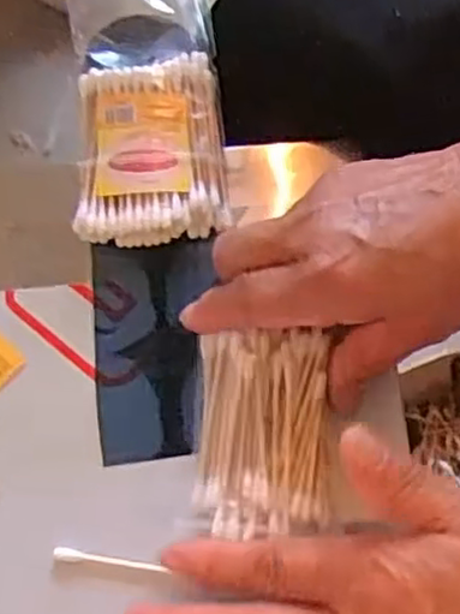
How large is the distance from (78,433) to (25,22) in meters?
0.694

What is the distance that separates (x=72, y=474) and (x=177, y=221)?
11.1 cm

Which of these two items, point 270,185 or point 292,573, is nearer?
point 292,573

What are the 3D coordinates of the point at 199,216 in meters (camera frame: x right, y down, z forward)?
(-0.012, -0.038, 0.353)

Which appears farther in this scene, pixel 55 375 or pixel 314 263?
pixel 55 375

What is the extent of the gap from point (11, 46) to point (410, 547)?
782 mm

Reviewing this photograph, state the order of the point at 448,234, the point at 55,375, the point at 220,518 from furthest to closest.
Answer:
the point at 55,375
the point at 220,518
the point at 448,234

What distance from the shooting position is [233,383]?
33.3cm

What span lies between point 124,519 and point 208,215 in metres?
0.128

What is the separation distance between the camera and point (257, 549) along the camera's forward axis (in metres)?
0.303

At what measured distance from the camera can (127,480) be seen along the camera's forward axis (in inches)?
13.41

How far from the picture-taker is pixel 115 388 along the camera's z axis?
1.149 ft

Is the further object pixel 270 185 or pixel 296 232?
pixel 270 185

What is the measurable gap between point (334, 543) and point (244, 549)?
0.034 meters

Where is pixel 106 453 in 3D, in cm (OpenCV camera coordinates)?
(-5.0, 5.9, 34.5)

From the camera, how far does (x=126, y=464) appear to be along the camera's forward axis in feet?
1.124

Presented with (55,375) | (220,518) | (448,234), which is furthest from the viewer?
(55,375)

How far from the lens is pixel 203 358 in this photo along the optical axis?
345 mm

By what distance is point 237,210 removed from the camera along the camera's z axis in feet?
1.199

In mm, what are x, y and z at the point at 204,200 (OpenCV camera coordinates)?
(-11, -45, 354)

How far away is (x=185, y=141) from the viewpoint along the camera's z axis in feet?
1.166

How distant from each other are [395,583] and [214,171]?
0.184 m

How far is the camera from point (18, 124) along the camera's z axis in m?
0.891
